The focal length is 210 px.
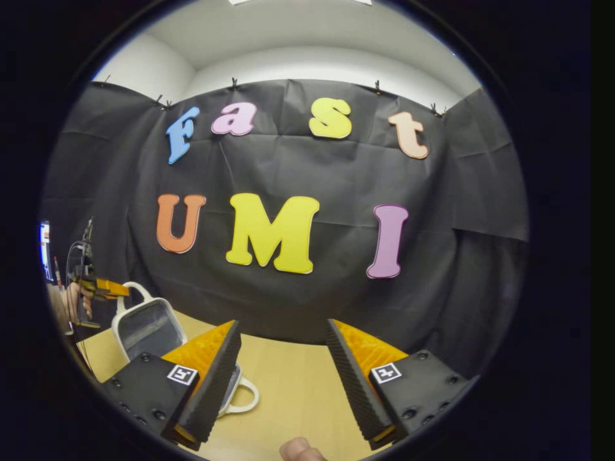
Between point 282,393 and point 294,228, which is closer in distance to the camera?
point 282,393

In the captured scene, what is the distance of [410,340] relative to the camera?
752mm

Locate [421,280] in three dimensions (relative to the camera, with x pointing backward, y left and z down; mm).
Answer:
(-762, -480, 216)

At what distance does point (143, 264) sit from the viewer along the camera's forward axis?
0.895 m

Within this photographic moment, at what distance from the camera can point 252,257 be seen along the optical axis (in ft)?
2.636

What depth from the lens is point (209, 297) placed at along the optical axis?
32.78 inches

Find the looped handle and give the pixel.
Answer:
(141, 290)

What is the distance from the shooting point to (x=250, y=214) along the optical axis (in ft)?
2.660

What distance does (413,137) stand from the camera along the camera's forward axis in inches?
31.81

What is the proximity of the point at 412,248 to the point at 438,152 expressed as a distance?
0.541 metres

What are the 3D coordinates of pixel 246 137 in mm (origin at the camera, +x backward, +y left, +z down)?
(-833, 252, -481)

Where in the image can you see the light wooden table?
(289, 385)

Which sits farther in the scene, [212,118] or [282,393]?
[212,118]

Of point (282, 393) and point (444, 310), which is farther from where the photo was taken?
point (444, 310)

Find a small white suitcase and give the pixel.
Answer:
[147,327]

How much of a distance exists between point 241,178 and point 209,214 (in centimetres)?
22.7

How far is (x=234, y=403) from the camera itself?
371mm

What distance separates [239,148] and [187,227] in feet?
1.549

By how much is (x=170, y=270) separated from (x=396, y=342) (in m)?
1.153

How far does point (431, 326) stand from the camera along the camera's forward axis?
2.506ft
